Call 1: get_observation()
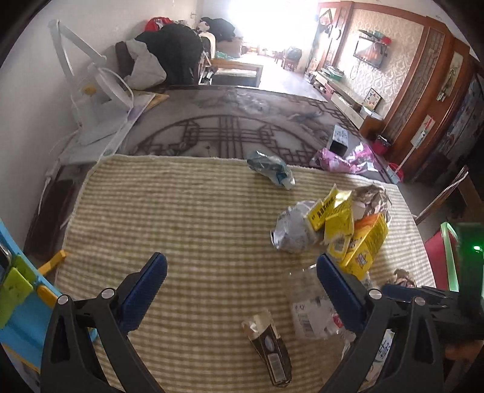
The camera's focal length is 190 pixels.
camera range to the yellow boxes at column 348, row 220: 8.6 inches
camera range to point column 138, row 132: 14.0 inches
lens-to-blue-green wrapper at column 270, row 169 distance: 11.6 inches
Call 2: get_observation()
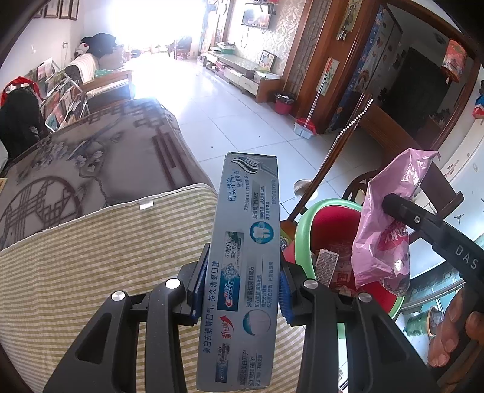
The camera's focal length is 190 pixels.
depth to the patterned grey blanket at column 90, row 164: 12.1 inches
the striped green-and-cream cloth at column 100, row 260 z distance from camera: 8.3 inches
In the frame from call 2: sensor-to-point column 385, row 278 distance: 3.7 inches
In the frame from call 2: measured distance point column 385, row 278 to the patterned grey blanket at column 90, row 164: 20.1 inches
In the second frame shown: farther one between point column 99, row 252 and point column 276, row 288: Point column 99, row 252
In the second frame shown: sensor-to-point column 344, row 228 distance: 13.5 inches
